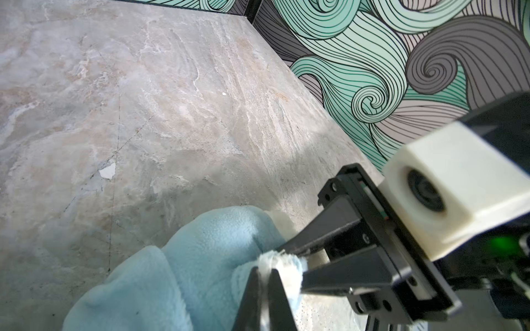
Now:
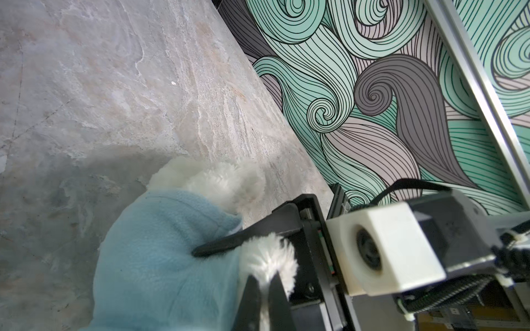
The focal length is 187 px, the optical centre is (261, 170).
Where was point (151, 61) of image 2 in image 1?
[205, 78]
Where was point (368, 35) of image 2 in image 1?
[416, 6]
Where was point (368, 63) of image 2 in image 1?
[420, 37]
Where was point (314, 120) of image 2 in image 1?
[361, 111]
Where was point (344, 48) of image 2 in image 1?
[389, 27]
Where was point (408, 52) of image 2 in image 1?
[474, 11]
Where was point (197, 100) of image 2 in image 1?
[245, 106]
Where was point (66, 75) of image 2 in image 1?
[147, 98]
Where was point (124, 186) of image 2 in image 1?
[195, 184]
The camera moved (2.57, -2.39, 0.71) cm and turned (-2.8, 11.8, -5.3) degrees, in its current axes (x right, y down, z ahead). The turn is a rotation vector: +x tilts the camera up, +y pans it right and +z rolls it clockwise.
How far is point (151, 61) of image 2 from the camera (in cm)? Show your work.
Same point in image 1: (205, 78)
Lens distortion: small, but non-square pixels can throw off triangulation
Depth ≈ 33.7 cm
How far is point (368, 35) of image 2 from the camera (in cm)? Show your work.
Same point in image 1: (416, 6)
Lens distortion: small, but non-square pixels can throw off triangulation
Depth ≈ 49.2 cm
